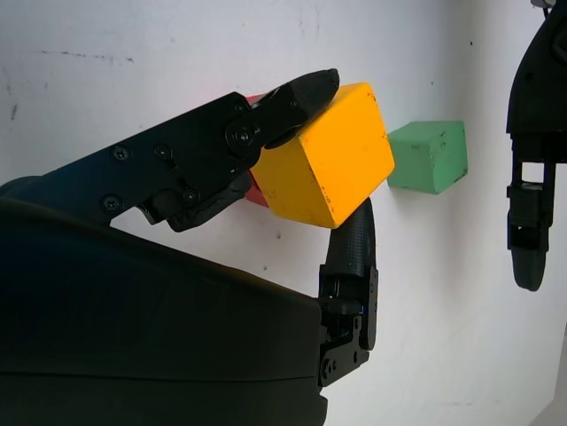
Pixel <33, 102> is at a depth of 16.5 cm.
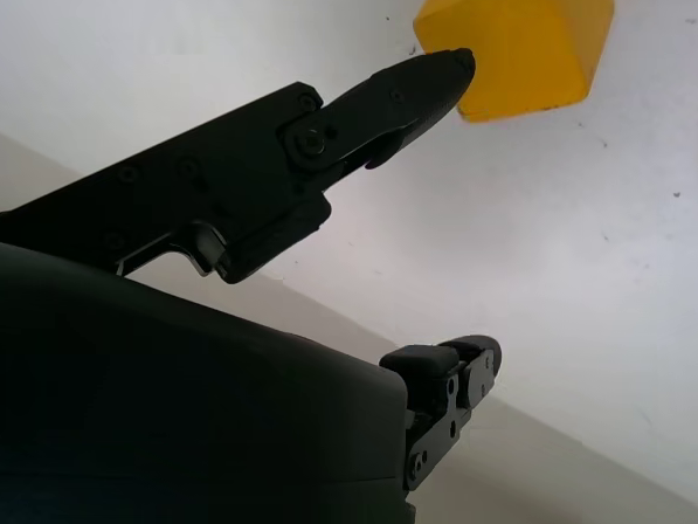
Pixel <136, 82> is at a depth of 36.2 cm.
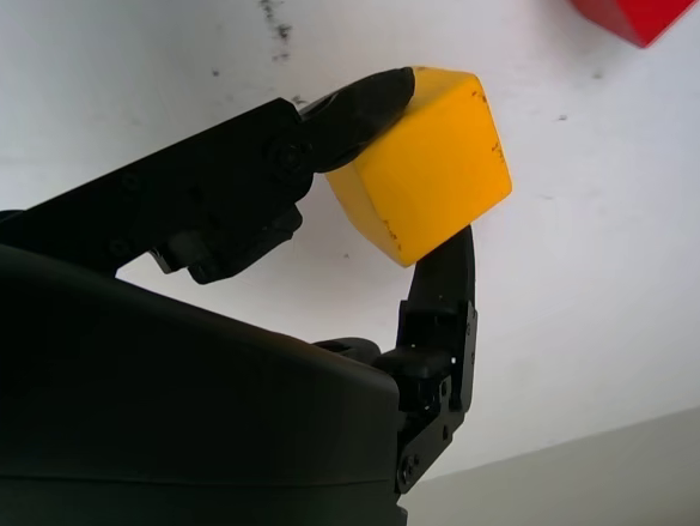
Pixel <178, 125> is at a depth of 21.1 cm.
